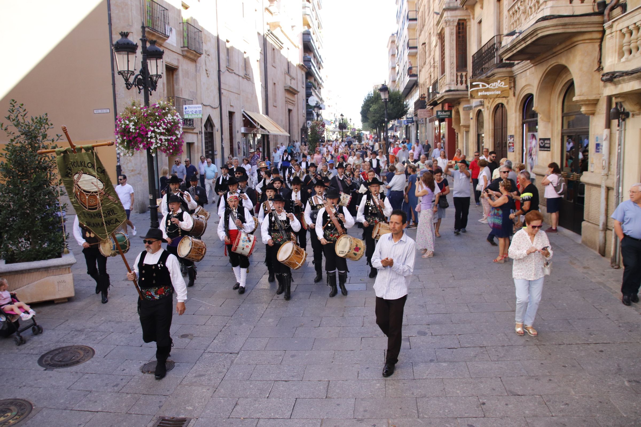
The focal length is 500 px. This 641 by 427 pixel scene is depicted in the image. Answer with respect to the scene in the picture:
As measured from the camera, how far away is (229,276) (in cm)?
998

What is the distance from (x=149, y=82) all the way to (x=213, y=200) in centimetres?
1049

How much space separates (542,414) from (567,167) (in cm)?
940

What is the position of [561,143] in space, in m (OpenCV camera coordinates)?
(6.25, -1.82, 12.91)

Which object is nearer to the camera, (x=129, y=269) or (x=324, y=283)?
(x=129, y=269)

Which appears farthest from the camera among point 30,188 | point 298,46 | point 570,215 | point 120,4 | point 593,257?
point 298,46

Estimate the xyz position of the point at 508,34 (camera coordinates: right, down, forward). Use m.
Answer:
(5.12, -4.88, 13.53)

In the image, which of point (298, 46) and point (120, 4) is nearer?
point (120, 4)

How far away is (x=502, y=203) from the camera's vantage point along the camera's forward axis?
980 centimetres

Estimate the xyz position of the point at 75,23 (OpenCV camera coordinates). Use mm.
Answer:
(-8311, -6470, 16922)

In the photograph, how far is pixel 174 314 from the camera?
7781 millimetres

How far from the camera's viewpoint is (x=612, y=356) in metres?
5.68

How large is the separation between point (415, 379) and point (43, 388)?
13.5ft

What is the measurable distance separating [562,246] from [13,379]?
10.2 metres

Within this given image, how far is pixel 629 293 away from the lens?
23.6 ft

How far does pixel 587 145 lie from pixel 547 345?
706cm

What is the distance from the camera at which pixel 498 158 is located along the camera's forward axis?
19.5 m

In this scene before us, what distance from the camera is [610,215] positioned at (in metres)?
9.66

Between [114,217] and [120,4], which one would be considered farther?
[120,4]

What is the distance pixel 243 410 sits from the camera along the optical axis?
4.96 metres

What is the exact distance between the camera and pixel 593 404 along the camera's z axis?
4.72m

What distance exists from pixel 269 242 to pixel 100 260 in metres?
2.85

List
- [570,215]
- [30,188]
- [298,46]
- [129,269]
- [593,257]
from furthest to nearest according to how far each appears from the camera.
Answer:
[298,46] > [570,215] > [593,257] > [30,188] > [129,269]
